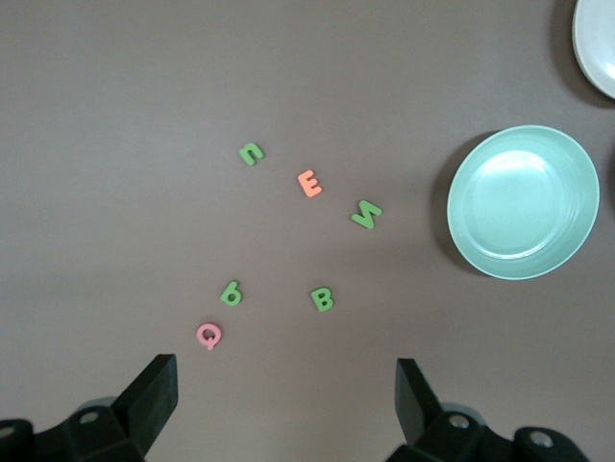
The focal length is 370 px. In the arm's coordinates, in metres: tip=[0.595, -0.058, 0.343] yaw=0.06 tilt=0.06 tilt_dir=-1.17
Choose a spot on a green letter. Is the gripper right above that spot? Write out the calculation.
Green letter: at (321, 295)
Spot straight below the gripper: (297, 244)
Gap right in the image ≈ 0.032 m
Gap up in the image ≈ -0.074 m
Image right, in the arm's axes = (cos(yaw), sin(yaw)) = (cos(0.06), sin(0.06)) = (0.998, 0.060)
Image up, in the arm's axes = (-sin(yaw), cos(yaw)) = (-0.060, 0.998)
Move = gap right * image right + gap up * image up = 0.032 * (0.998, 0.060) + (-0.074) * (-0.060, 0.998) = (0.036, -0.072) m
Target = tip + move = (0.595, -0.058) + (0.036, -0.072) = (0.631, -0.130) m
Distance to move = sqrt(0.036^2 + (-0.072)^2) = 0.080 m
Lined up (within 0.02 m)? 0.080 >= 0.02, so no
